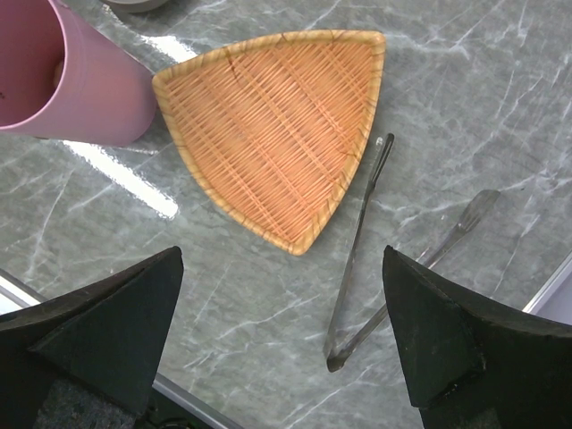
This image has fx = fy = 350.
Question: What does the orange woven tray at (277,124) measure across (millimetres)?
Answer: 195 mm

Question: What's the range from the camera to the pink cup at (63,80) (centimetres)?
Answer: 23.5 cm

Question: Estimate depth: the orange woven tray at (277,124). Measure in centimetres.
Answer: 38.2 cm

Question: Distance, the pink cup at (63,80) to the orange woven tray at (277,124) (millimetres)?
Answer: 203 mm

